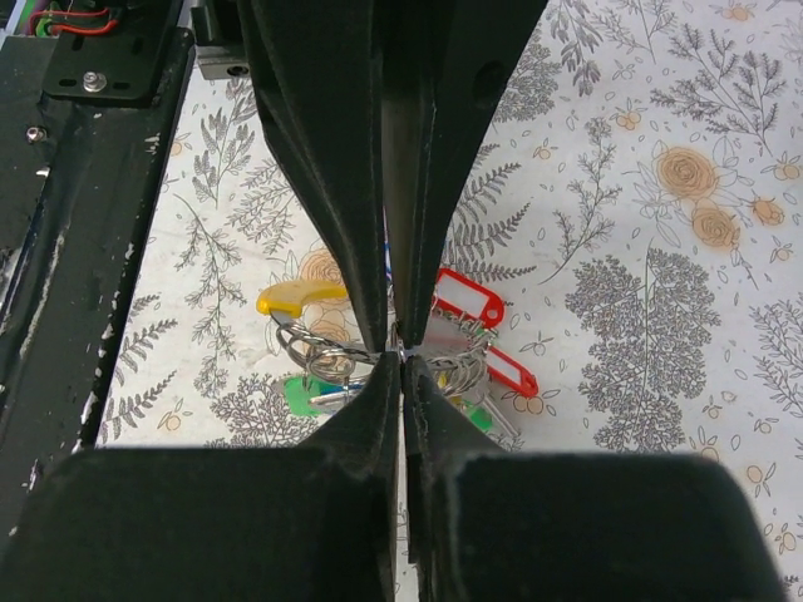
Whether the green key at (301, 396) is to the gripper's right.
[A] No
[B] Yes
[A]
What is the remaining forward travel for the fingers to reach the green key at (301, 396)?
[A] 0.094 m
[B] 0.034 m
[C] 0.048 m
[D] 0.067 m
[C]
